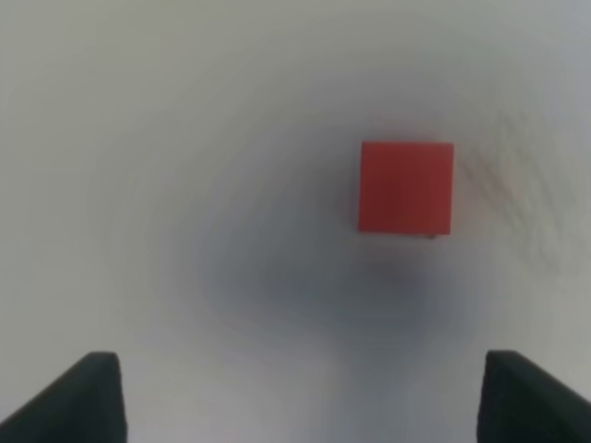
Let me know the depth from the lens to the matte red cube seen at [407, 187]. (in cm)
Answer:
Its depth is about 27.1cm.
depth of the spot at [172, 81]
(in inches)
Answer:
Close to 13.2in.
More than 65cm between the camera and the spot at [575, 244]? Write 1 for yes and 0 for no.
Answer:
0
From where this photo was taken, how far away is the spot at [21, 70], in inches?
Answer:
Around 13.7in.
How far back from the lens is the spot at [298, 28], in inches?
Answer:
I'd estimate 12.9in.
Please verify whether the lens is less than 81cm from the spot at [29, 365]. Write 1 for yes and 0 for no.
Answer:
1
